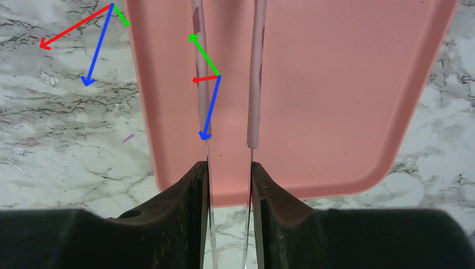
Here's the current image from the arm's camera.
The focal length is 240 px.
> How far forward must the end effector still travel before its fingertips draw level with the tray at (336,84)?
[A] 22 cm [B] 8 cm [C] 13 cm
[B]
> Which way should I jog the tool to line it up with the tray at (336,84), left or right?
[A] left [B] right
[B]
